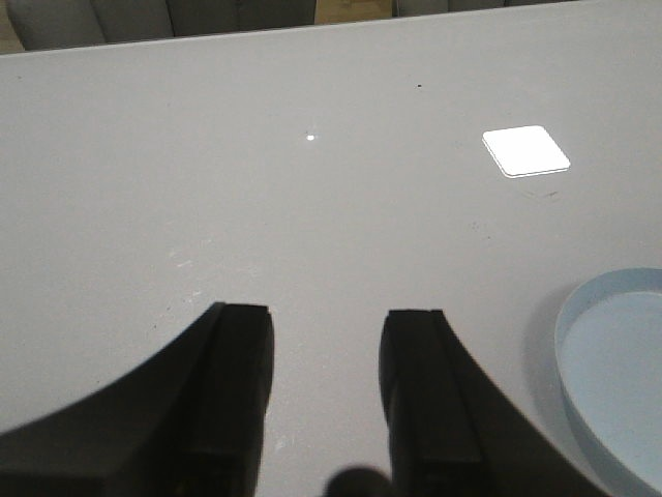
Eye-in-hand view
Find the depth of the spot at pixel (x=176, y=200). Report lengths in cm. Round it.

49 centimetres.

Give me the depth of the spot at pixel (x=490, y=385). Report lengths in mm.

89 millimetres.

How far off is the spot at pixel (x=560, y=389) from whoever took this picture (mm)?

355 millimetres.

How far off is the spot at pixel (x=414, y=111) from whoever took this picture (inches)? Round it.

24 inches.

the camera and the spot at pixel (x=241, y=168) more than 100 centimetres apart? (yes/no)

No.

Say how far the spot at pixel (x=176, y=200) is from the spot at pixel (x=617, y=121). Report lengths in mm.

489 millimetres.

